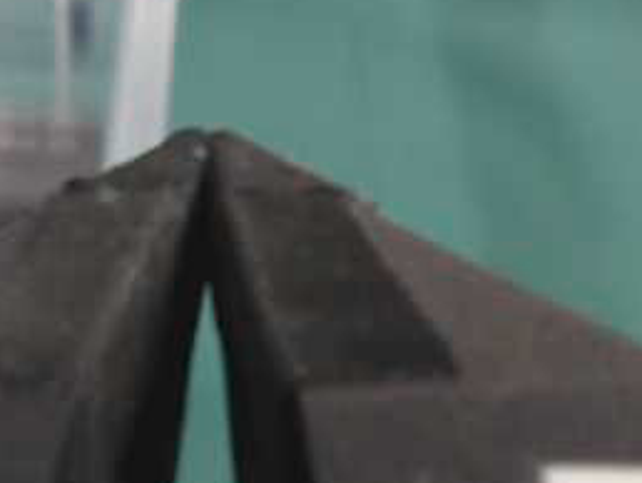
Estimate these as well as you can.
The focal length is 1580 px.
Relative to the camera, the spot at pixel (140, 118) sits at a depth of 45.7 cm.
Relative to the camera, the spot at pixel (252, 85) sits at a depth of 68.6 cm.
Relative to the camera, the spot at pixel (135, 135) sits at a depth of 45.1 cm.
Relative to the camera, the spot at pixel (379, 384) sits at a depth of 9.5 cm.
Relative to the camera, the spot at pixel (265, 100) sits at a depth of 68.1 cm.
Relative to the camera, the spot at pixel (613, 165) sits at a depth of 68.3 cm.
